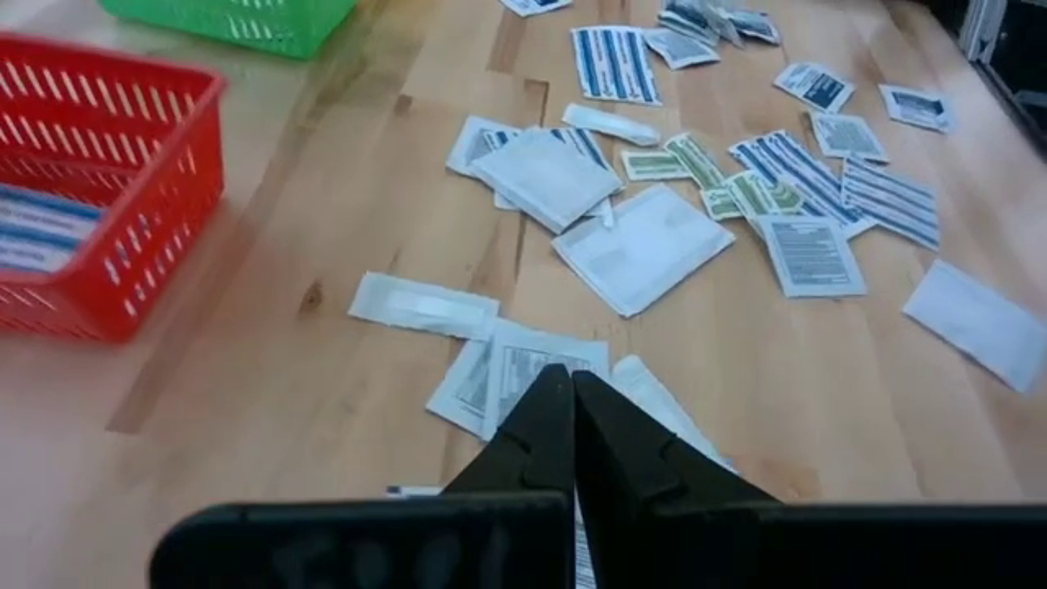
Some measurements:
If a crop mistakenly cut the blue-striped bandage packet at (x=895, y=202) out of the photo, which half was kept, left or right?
left

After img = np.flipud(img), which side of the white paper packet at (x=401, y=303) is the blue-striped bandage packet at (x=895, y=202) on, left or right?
right

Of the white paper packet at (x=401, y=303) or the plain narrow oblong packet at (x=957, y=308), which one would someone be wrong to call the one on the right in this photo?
the white paper packet

